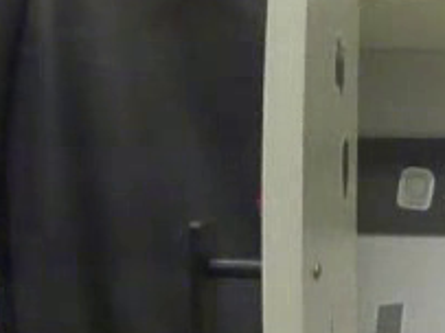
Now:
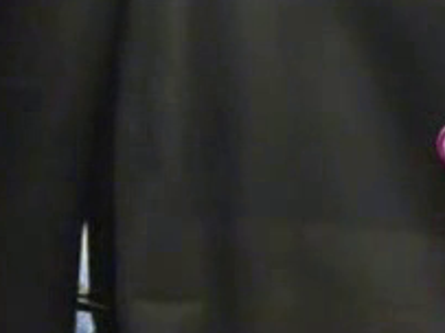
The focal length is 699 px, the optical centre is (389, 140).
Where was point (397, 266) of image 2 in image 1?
[237, 301]
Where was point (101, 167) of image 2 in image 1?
out of view
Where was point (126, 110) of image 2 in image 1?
[14, 183]
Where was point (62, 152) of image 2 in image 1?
out of view
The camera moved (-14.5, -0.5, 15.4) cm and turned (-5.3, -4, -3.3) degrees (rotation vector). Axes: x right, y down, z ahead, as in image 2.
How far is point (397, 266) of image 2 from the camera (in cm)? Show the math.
Match in image 1: (237, 301)
Lens distortion: too large to triangulate
Depth ≈ 69.5 cm
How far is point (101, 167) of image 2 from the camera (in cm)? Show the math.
Match in image 1: out of view, so can't triangulate
Depth ≈ 61.4 cm
